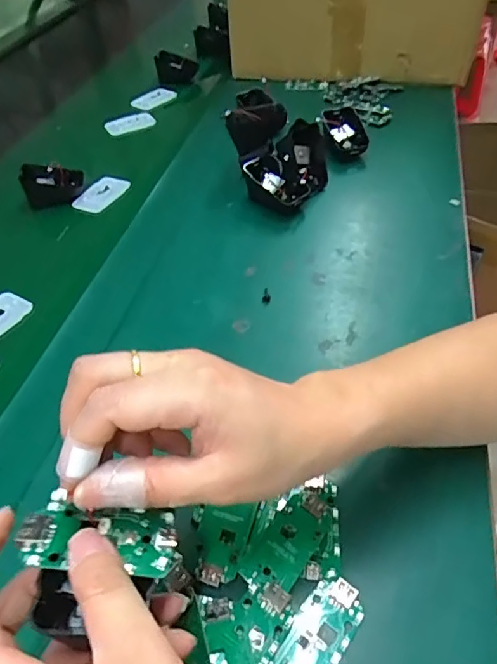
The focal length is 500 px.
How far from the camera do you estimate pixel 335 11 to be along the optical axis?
0.708m

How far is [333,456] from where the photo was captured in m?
0.222

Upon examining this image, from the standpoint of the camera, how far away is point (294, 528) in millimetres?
300

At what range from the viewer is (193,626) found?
25.6 centimetres

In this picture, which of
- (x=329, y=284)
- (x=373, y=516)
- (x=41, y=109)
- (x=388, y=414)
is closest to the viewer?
(x=388, y=414)

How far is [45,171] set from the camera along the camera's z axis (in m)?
0.588

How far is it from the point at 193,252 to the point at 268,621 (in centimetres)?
32.7

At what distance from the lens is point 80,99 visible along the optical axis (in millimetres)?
1380

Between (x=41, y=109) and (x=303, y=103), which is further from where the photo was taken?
(x=41, y=109)

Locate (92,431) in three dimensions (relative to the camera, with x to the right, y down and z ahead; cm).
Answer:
(-6.0, 3.8, 19.0)

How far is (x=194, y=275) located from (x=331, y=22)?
0.499 meters

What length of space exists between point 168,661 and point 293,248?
0.387m

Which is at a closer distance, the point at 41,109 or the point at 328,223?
the point at 328,223

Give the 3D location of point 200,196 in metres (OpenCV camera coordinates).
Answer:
(-0.055, -0.156, 0.572)

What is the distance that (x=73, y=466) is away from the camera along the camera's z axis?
19.4cm

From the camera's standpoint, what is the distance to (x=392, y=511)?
320mm

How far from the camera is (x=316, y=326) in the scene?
42.7 cm

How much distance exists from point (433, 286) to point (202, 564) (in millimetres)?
309

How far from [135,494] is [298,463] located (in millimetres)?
68

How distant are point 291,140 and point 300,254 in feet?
0.427

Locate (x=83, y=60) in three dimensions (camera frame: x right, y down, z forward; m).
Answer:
(-0.446, -0.734, 1.345)

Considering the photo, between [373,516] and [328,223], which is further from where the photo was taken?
[328,223]

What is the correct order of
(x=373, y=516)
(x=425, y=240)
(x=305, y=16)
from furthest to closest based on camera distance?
(x=305, y=16), (x=425, y=240), (x=373, y=516)
